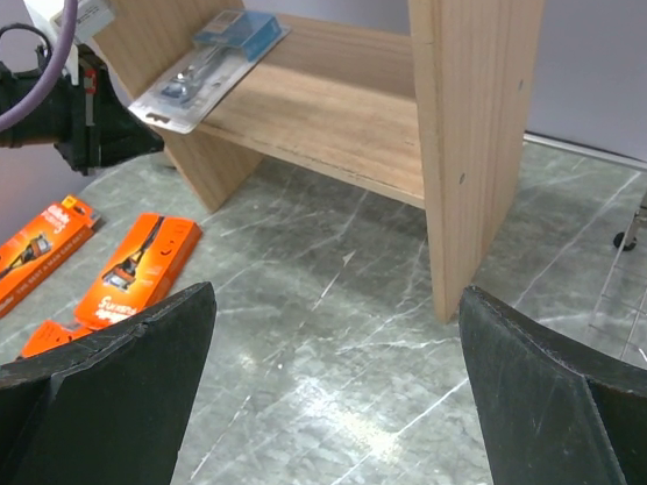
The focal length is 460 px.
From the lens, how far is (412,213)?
2.028 feet

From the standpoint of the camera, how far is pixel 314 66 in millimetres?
492

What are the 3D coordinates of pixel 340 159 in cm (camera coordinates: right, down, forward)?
(1.5, -7.2, 40.1)

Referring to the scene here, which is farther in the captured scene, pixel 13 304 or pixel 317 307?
pixel 13 304

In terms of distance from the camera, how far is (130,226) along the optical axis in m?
0.733

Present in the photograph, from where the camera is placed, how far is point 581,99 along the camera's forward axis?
574 millimetres

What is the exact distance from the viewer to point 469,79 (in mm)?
296

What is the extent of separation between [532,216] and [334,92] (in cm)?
30.4

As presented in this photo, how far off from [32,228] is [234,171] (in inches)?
13.40

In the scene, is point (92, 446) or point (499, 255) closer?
point (92, 446)

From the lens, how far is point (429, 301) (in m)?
0.537

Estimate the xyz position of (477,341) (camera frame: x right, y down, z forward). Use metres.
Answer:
(0.042, 0.027, 0.123)

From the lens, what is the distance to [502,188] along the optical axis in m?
0.492

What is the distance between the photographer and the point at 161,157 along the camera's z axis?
2.540ft

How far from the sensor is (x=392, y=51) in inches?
18.69

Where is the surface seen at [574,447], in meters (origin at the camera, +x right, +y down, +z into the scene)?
(0.039, 0.032, 0.069)

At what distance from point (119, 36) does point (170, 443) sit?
0.498 metres

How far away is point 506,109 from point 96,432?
15.73 inches

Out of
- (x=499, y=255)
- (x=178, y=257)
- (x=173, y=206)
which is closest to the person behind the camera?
(x=499, y=255)

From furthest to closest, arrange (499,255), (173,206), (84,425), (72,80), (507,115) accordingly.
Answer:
(173,206) → (499,255) → (507,115) → (72,80) → (84,425)

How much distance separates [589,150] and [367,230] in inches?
12.93

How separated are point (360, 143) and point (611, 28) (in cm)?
33.8

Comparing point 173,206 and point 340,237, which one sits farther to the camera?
point 173,206
